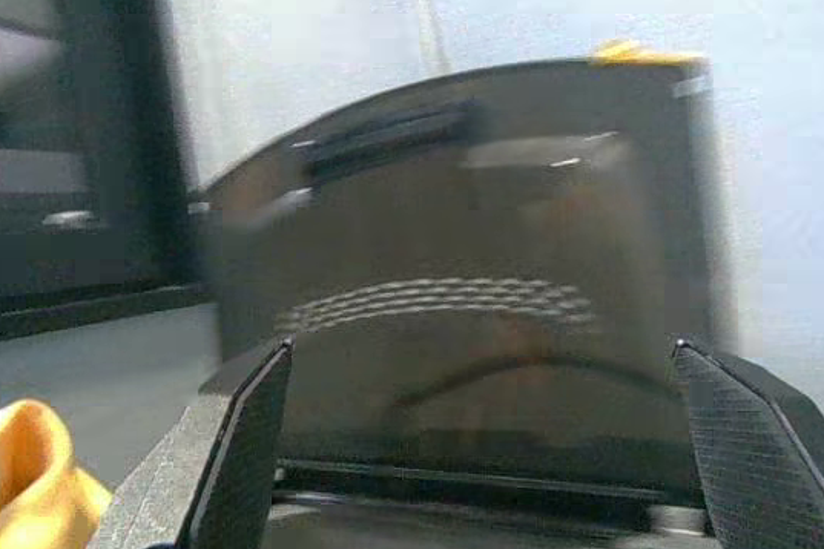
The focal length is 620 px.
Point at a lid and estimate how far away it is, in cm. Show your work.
Position in the image: (471, 246)
Opposite edges: (462, 74), (462, 471)
Apparent span = 471 - 74 = 397 px
Real span ~ 28.7 cm
Distance = focal length * real span / apparent span = 620 * 28.7 / 397 = 44.8 cm
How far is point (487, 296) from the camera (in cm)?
43.3
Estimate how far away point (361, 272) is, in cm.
48.0
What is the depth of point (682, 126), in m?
0.35
